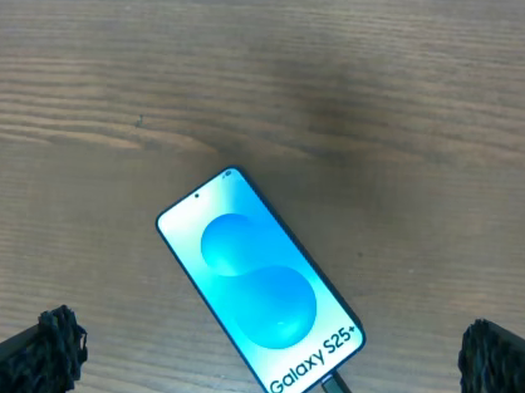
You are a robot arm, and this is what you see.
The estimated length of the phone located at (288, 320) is 0.152 meters.
